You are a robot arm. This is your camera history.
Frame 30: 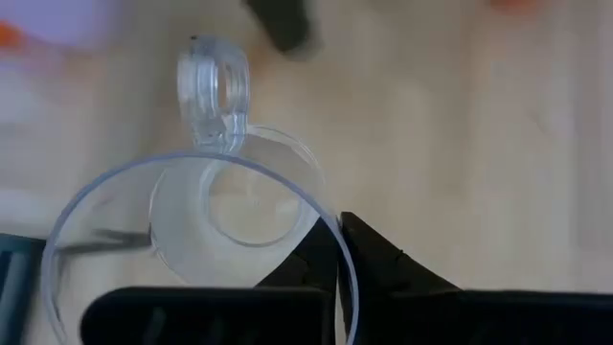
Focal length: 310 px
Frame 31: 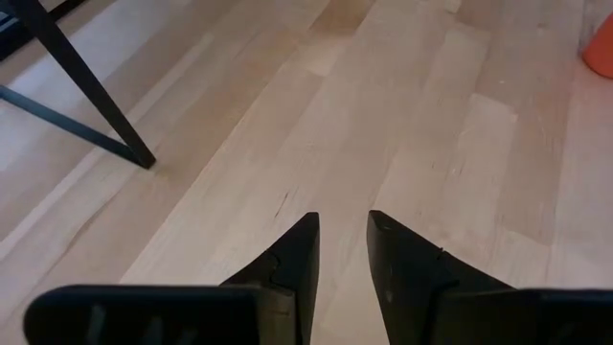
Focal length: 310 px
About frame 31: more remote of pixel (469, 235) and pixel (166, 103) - pixel (166, 103)
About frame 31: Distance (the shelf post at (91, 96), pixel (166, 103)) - 11.4 cm
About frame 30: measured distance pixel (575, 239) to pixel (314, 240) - 33.7 cm
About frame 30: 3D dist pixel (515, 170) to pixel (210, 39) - 40.7 cm
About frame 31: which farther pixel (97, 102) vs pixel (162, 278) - pixel (162, 278)
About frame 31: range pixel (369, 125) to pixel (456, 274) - 24.4 cm
